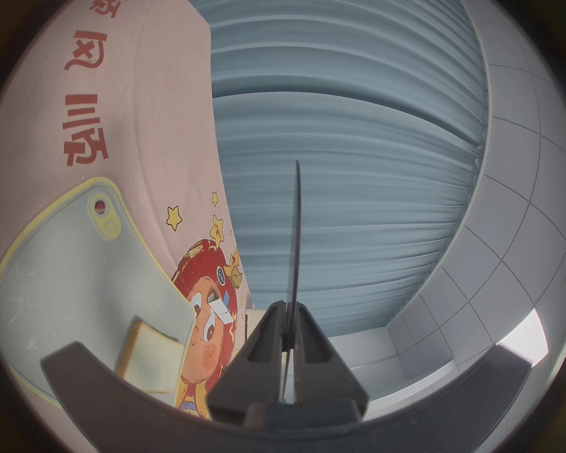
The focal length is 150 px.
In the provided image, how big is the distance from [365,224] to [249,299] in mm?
971

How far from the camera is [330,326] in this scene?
206.4 cm

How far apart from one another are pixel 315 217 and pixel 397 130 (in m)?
0.82

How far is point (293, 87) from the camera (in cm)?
60.1

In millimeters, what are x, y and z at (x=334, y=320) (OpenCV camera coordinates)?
(751, 1360, 1942)

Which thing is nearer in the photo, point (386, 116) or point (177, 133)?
point (177, 133)

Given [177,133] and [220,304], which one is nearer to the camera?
[177,133]

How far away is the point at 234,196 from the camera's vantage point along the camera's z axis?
3.124 feet

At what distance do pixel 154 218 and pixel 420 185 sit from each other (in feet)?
4.96

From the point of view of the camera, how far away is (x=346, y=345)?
2.19m

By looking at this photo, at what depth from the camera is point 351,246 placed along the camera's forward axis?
1202mm

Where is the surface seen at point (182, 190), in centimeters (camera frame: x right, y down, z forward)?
(-16.5, -5.8, 22.4)

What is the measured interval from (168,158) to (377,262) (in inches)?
64.55

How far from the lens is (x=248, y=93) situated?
58.7 centimetres

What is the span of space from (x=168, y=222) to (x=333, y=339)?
3.15 m

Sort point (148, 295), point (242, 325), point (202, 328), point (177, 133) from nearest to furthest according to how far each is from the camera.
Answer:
point (148, 295)
point (177, 133)
point (202, 328)
point (242, 325)

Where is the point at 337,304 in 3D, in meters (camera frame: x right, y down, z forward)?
(0.677, 0.966, 1.695)

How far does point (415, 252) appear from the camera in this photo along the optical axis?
4.259 ft

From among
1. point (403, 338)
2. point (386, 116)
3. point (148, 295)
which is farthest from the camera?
point (403, 338)

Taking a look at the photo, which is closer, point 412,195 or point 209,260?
point 209,260

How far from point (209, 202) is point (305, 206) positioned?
0.77 m

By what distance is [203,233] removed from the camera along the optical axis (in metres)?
0.29

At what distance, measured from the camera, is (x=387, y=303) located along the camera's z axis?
183.3 cm
